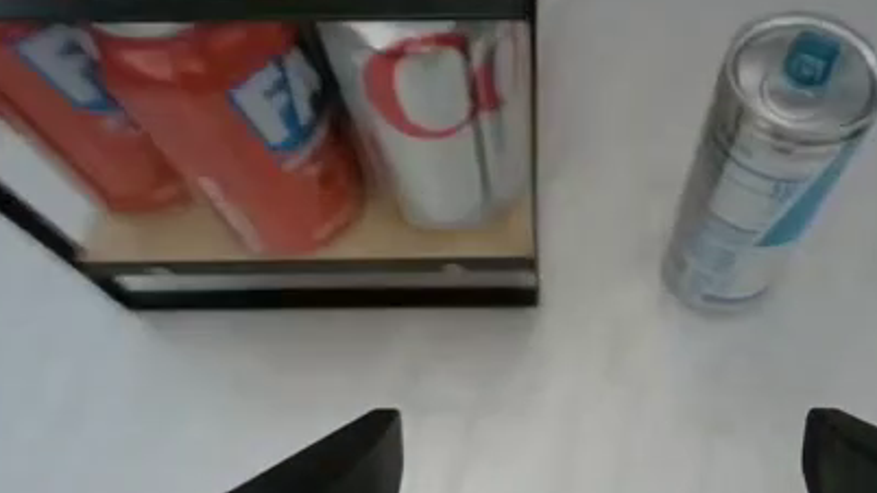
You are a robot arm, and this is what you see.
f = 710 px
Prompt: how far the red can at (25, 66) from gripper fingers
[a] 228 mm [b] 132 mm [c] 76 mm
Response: a

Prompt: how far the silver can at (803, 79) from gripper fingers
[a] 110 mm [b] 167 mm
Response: b

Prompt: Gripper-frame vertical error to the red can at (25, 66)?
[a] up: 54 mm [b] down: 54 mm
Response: a

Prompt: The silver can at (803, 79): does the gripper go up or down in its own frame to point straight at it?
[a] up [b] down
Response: a

